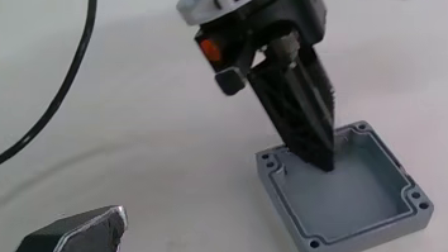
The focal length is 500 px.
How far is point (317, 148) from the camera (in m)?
0.276
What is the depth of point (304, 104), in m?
0.254
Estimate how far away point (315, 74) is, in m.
0.256
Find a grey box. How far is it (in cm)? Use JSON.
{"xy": [338, 213], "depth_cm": 27.1}
